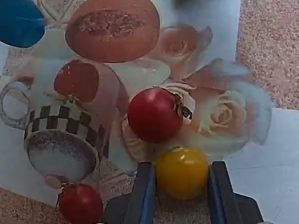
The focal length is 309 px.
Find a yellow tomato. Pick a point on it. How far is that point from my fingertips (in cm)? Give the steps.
Where the fingertips would meet: pixel (182, 180), depth ≈ 12.9 cm
Yellow tomato: pixel (183, 172), depth ≈ 11.5 cm
Ahead = object depth - fingertip depth = 11.5 - 12.9 = -1.4 cm
Right of the fingertips ≈ 0.0 cm
Down from the fingertips ≈ -0.7 cm
Total distance = √(ahead² + right² + down²) = √((-1.4)² + 0.0² + (-0.7)²) = 1.6 cm
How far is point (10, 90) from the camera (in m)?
0.159
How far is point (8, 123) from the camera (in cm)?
15.5
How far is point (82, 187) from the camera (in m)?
0.127
